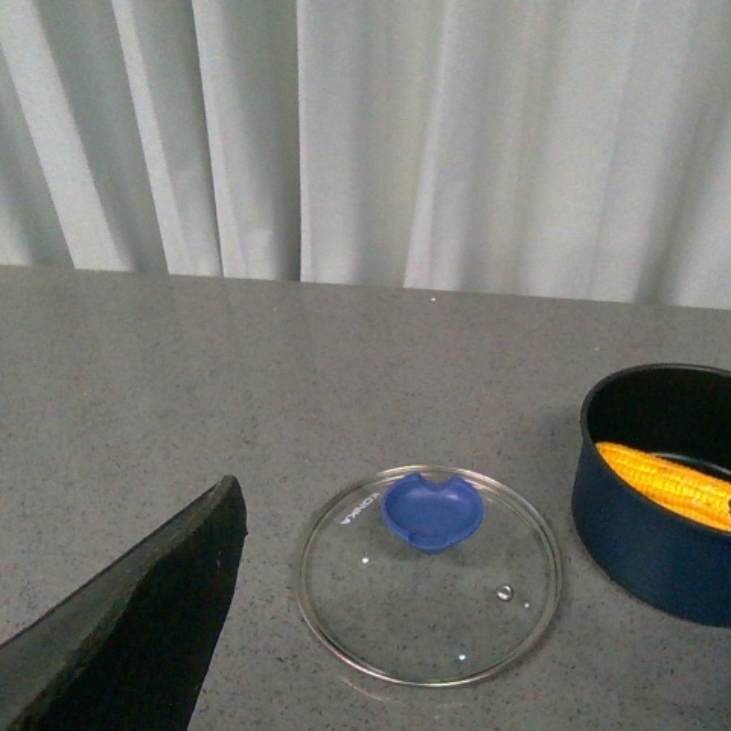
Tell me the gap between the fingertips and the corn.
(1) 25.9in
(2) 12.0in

2

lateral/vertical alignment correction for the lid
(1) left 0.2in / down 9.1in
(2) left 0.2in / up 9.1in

1

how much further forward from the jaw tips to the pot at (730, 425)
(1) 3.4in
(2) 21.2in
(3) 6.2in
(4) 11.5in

4

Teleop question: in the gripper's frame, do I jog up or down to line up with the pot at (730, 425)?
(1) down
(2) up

1

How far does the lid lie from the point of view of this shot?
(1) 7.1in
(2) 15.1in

2

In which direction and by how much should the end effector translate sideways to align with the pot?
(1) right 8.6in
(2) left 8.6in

1

